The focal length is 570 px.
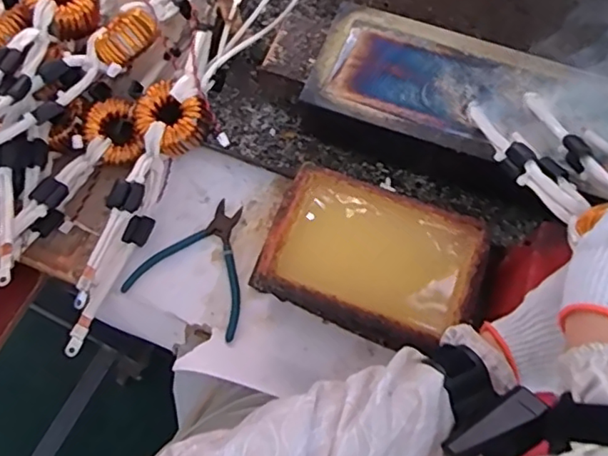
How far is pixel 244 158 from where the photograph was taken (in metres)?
0.66

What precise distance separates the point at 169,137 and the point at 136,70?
0.17 metres

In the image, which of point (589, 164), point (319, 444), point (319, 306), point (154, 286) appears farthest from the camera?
point (154, 286)

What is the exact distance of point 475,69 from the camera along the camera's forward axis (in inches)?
23.74

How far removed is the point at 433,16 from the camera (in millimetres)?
734

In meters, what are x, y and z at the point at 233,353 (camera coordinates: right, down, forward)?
(-0.071, 0.127, 0.573)

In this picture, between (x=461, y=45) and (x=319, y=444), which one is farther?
(x=461, y=45)

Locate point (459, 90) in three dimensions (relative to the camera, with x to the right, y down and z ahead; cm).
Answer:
(16.2, -14.3, 59.4)

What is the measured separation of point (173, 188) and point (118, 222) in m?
0.09

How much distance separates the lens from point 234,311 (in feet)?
1.93

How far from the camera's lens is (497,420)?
14.33 inches

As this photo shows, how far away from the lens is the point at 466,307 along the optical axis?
52.5cm

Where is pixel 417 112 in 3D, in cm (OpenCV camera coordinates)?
(11.6, -11.9, 58.5)

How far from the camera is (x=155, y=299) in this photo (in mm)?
603

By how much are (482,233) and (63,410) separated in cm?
91.7

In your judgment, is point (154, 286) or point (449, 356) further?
point (154, 286)

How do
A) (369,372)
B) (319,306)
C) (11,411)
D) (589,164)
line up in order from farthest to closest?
(11,411) > (319,306) > (589,164) > (369,372)

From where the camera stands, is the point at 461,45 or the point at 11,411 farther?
the point at 11,411

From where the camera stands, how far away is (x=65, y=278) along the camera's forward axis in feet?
2.14

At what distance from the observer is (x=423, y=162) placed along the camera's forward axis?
64.3 centimetres

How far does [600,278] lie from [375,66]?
13.58 inches

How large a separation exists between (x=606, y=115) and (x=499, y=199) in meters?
0.13

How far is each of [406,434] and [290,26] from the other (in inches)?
18.27
